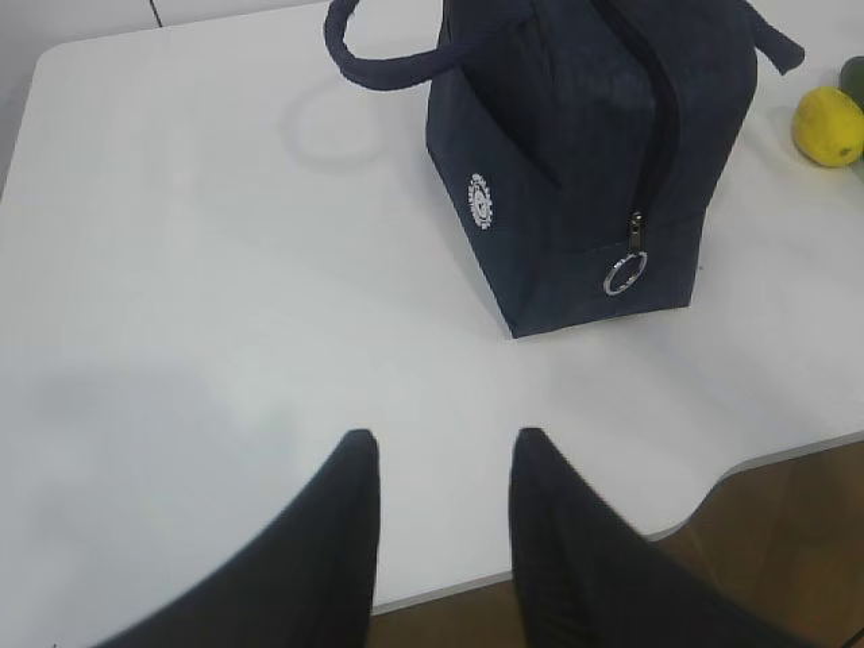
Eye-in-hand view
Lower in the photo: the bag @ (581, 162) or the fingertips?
the fingertips
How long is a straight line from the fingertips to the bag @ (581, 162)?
23 centimetres
